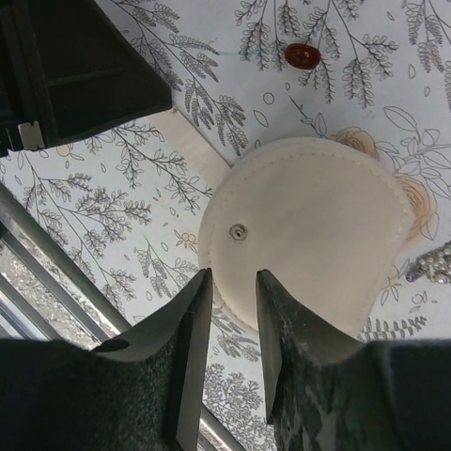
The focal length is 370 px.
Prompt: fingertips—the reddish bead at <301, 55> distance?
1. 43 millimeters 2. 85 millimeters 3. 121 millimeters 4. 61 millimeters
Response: 3

